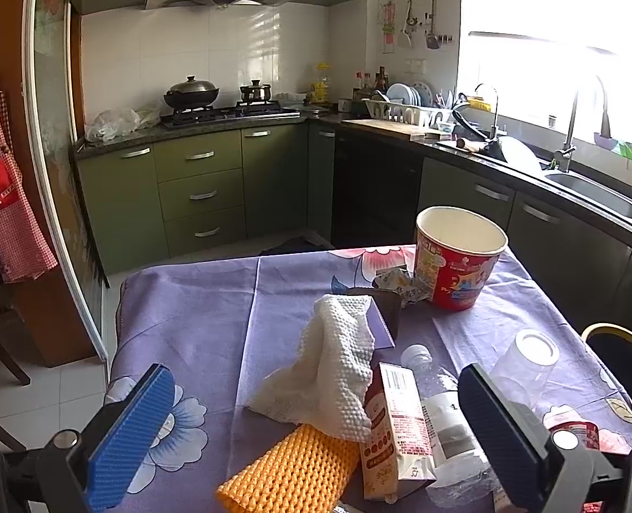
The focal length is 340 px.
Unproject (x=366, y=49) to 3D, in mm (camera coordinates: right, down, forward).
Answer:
(322, -1337, 1893)

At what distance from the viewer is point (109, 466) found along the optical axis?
0.060 meters

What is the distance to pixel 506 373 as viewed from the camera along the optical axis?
285 millimetres

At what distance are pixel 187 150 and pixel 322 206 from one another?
0.809 metres

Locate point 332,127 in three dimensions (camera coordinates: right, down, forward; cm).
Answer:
(8.3, -65.0, 164.3)

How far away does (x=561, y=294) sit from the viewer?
2.651 ft

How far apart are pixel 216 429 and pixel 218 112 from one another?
182.8 centimetres

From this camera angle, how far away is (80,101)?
4.939 feet

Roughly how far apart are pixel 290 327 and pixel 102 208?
1.522 meters

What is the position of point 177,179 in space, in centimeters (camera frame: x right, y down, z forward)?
(-70.7, -40.3, 162.3)

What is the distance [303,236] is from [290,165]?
473 mm

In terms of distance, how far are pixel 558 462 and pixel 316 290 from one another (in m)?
0.440

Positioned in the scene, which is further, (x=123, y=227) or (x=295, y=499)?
(x=123, y=227)

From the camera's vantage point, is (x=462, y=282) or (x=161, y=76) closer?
(x=462, y=282)

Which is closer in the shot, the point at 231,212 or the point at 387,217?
the point at 387,217

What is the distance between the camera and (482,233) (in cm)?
46.5

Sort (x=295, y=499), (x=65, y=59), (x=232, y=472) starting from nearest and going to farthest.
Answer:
(x=295, y=499) → (x=232, y=472) → (x=65, y=59)

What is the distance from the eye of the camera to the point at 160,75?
1737mm

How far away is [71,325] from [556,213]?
171.2cm

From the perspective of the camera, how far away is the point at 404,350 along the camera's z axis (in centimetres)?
38.8

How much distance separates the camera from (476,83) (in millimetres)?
1492

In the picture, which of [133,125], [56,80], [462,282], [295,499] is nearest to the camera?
[295,499]

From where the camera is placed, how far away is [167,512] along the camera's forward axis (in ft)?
0.668
